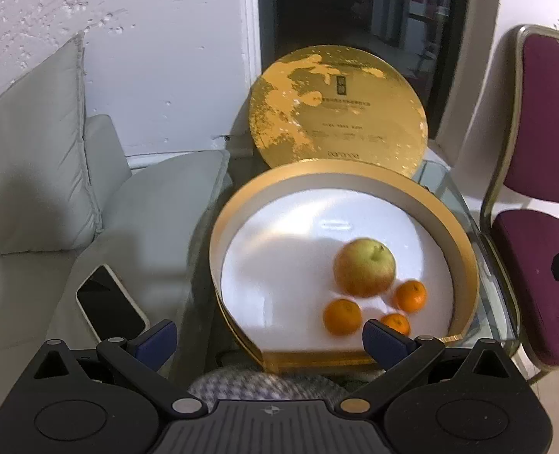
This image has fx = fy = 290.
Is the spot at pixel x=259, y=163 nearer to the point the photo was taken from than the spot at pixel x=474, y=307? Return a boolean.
false
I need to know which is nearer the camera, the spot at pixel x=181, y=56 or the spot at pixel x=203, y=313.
the spot at pixel x=203, y=313
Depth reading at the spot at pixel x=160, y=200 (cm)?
50.8 cm
